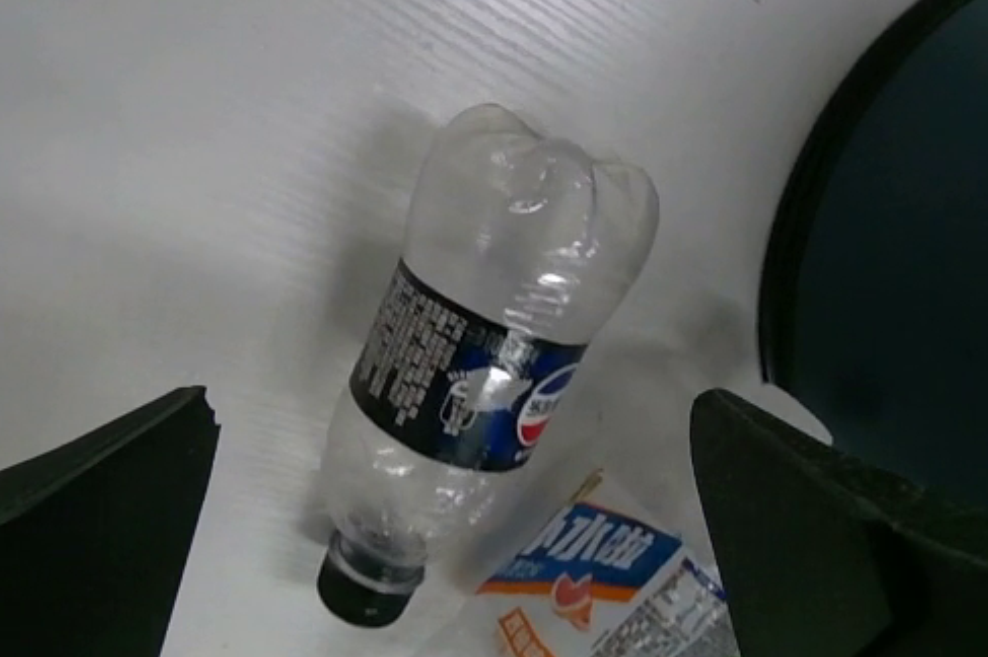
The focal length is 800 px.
Give the depth of the bottle seen at <530, 234> relative to the camera. A rough figure will do. Reply in plain English. It's roughly 0.19 meters from the lens.
How broad is the bottle seen at <530, 234>? A rough figure will do. Reply in plain English. It measures about 0.05 meters.
